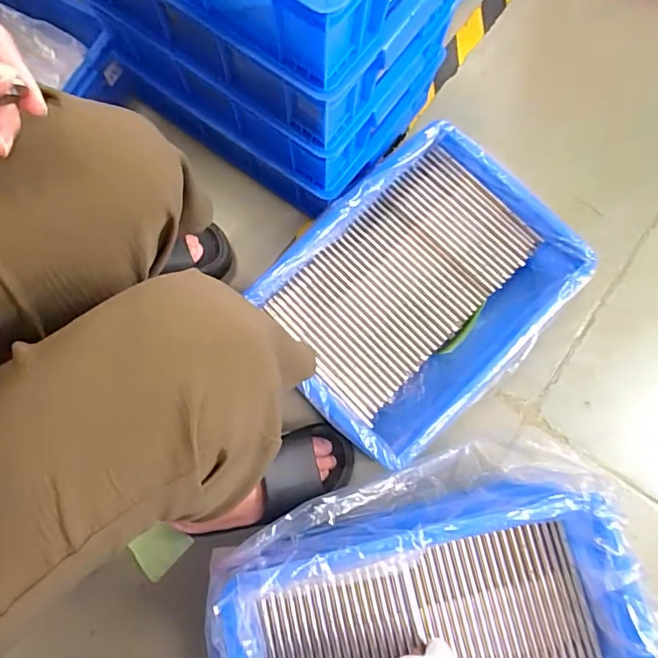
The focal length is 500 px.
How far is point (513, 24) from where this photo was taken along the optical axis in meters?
0.875

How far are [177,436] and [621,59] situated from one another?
984mm

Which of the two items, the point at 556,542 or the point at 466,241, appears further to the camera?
the point at 466,241

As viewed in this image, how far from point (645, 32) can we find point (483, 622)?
0.975m

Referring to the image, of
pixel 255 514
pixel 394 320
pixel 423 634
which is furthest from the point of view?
pixel 394 320

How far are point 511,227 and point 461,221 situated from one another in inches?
2.76

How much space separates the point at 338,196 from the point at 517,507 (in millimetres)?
443

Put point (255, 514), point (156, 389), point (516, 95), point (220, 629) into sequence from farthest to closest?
point (516, 95) → point (255, 514) → point (220, 629) → point (156, 389)

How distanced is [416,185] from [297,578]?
21.27 inches

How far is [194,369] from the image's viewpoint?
29.7 cm

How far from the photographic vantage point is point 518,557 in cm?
57.3

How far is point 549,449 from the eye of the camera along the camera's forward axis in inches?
25.06

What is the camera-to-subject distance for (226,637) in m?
0.481

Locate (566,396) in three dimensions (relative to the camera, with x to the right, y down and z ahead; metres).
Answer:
(0.351, 0.100, 0.737)

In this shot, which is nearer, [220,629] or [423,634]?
[220,629]

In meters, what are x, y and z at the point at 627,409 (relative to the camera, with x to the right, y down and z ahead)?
(0.438, 0.119, 0.732)

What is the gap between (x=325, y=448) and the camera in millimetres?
673

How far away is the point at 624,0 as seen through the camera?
883 millimetres

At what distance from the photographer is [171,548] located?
2.269 ft

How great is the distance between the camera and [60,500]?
0.298 metres

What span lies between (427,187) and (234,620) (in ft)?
1.958

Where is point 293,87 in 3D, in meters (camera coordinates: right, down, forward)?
(-0.037, -0.249, 0.516)

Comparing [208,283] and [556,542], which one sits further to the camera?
[556,542]
